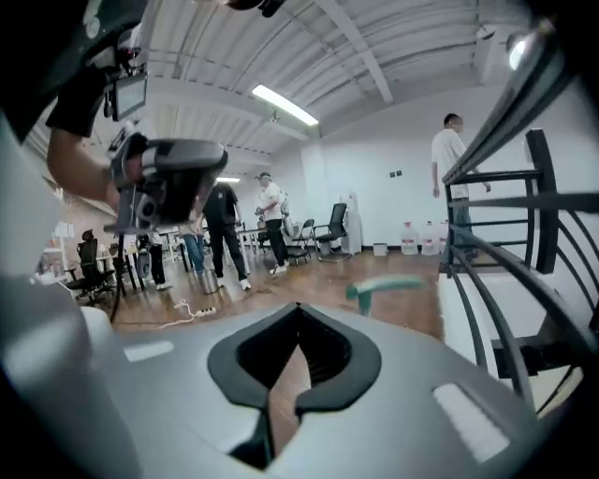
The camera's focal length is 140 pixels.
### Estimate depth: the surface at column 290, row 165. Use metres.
approximately 3.52 m

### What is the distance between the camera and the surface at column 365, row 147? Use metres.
approximately 2.23 m

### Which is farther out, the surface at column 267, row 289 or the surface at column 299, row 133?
the surface at column 299, row 133

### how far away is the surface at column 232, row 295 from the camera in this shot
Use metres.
approximately 1.48 m

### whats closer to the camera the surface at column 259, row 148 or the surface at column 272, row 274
the surface at column 272, row 274

